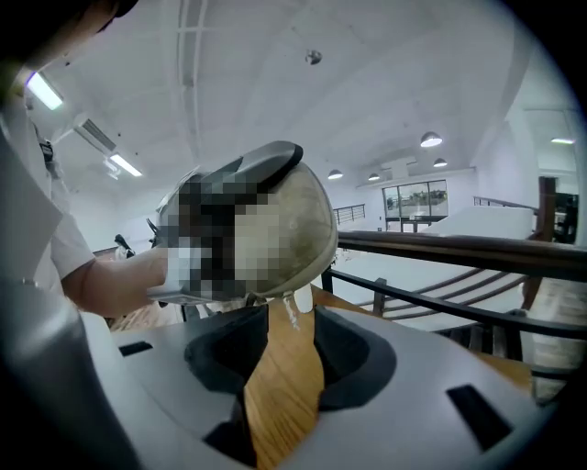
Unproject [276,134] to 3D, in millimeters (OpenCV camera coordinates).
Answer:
(-405, -2684, 3102)

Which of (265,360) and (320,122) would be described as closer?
(265,360)

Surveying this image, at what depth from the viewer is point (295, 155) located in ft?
0.348

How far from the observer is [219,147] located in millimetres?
2989

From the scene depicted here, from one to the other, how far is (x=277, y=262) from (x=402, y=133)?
5.178 meters

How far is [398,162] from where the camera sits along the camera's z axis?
13.069 feet

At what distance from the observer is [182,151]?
2.548 m

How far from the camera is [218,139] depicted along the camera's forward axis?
8.979ft

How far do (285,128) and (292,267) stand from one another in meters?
3.967

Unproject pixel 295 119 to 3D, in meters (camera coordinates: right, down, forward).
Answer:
(0.085, -2.788, 2.694)

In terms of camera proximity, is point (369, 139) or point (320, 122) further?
point (369, 139)

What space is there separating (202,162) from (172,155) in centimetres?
89.4

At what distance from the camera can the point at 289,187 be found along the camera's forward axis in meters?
0.104

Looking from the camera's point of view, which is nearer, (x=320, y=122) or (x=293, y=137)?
(x=320, y=122)

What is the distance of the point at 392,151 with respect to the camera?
12.527 feet

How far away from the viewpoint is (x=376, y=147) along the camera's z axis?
3.786 metres

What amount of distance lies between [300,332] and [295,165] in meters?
0.502

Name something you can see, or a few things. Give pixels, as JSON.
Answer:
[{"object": "case", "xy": [298, 220]}]
